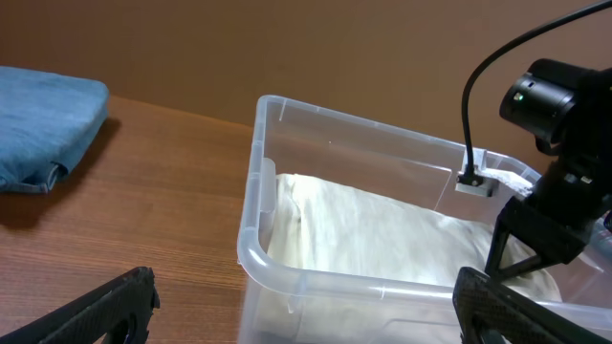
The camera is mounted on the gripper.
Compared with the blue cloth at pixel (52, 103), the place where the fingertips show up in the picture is lower.
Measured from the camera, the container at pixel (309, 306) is 174 mm away.
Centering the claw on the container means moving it 1 mm right and 72 mm down.
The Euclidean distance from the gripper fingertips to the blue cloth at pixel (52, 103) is 442 mm.
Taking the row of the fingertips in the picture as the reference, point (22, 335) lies below it.
